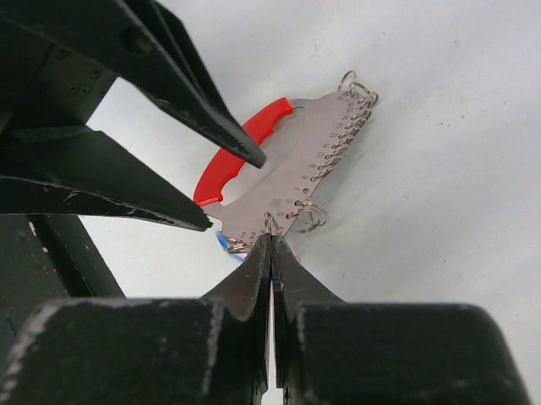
Compute the depth of the spot at pixel (527, 375) in camera coordinates.
About 214 millimetres
Please report the distance between the lens and the spot at pixel (330, 218).
About 252 millimetres
What's the range from the camera to the spot at pixel (507, 161)?
About 234 millimetres
the depth at the spot at pixel (32, 256)?
About 296 millimetres
In this picture, how far from the camera is the spot at pixel (87, 272)?
About 297 millimetres
